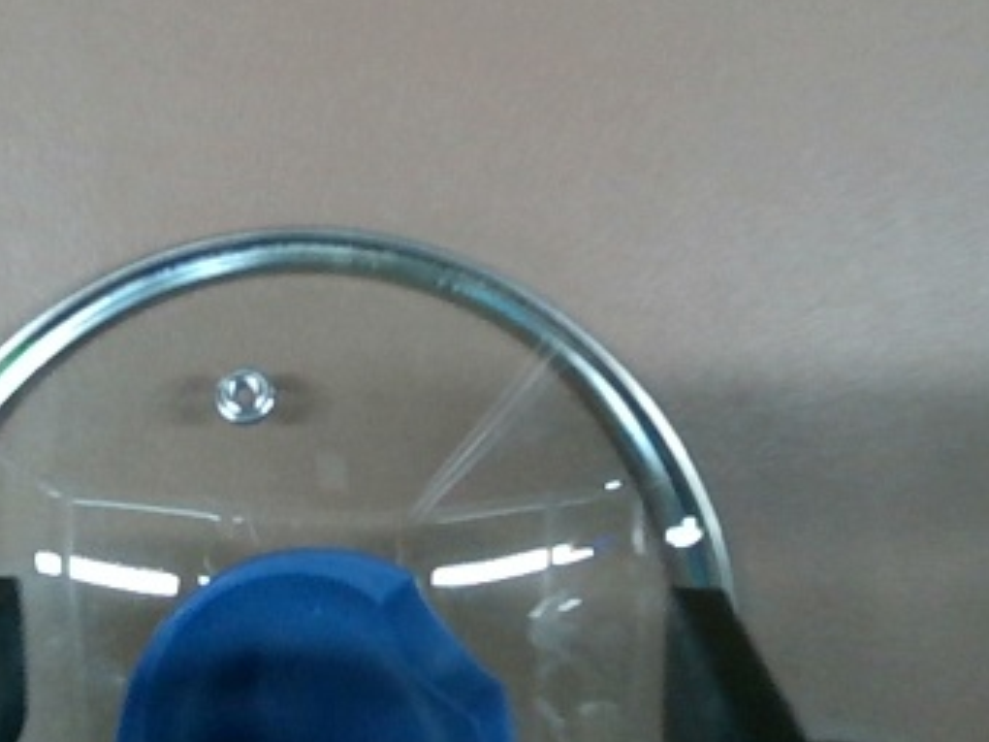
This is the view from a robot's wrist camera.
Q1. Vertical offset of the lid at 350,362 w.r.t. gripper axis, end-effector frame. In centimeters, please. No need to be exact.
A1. 3 cm up

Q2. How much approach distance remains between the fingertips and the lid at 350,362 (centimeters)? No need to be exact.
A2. 8 cm

